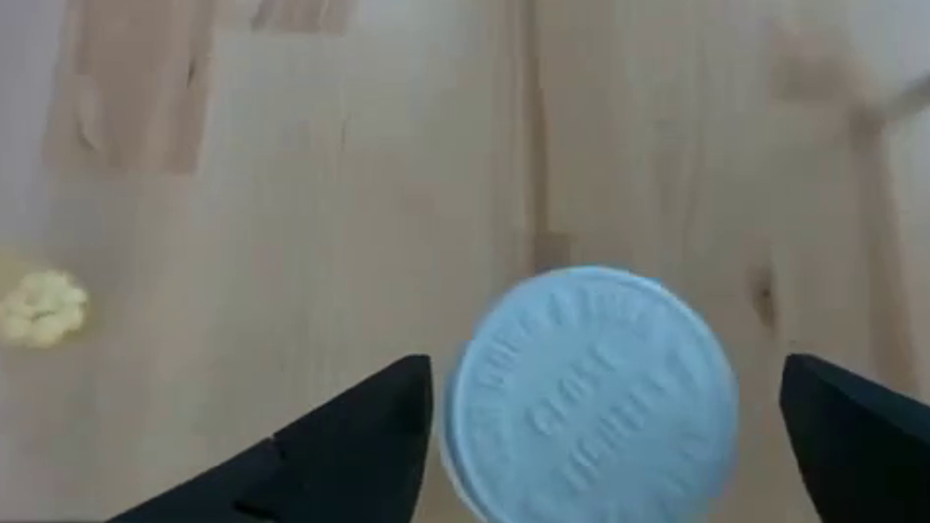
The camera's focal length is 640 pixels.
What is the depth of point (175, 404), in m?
0.172
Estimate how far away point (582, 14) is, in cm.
21.3
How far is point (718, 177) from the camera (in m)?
0.206
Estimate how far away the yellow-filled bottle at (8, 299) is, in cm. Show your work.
True span ≈ 2.5 cm
Edges: (4, 342), (14, 252)
Span in the image = √((14 - 4)² + (342 - 252)²) = 91 px
Distance = focal length · true span / span in the image = 640 · 2.5 / 91 = 17.6 cm
